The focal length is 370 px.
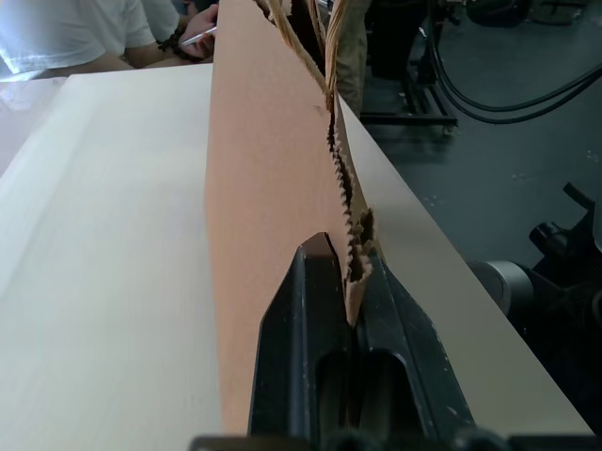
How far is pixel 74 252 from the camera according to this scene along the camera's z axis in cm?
27.1

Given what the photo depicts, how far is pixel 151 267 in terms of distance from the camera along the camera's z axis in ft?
0.844

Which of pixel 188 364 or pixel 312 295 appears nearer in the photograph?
pixel 312 295

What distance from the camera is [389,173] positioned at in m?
0.334

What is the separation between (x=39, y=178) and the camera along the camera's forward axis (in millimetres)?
346

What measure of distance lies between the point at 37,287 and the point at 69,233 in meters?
0.054

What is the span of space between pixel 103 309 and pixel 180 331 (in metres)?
0.056

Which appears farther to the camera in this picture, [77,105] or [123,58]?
[123,58]

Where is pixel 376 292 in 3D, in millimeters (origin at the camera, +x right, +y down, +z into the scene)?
(14, 12, 69)

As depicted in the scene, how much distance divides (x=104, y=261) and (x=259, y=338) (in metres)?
0.240

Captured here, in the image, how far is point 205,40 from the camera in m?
0.794

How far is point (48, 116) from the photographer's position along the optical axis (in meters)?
0.444

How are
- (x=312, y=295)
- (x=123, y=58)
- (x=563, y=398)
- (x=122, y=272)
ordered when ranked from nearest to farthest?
(x=312, y=295), (x=563, y=398), (x=122, y=272), (x=123, y=58)

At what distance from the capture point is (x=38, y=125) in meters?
0.428

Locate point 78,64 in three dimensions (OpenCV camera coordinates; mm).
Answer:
(-451, -333, 741)

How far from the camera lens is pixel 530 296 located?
1.261ft

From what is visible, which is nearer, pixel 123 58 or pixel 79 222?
pixel 79 222

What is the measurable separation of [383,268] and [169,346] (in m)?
0.177

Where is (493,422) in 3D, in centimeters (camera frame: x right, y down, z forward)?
(9.6, 9.8, 18.2)

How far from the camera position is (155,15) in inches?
38.82

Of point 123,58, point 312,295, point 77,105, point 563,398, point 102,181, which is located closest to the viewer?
point 312,295

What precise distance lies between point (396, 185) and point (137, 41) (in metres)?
0.877
